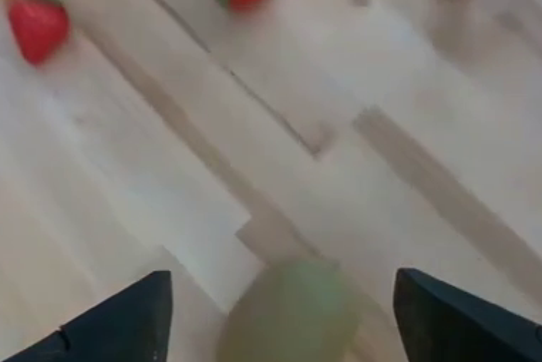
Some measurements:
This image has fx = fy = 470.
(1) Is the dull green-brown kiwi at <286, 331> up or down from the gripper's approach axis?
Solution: Down
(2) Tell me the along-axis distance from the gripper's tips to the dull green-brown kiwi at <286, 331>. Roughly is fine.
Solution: About 6 cm
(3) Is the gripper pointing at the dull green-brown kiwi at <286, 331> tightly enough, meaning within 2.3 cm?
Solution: No
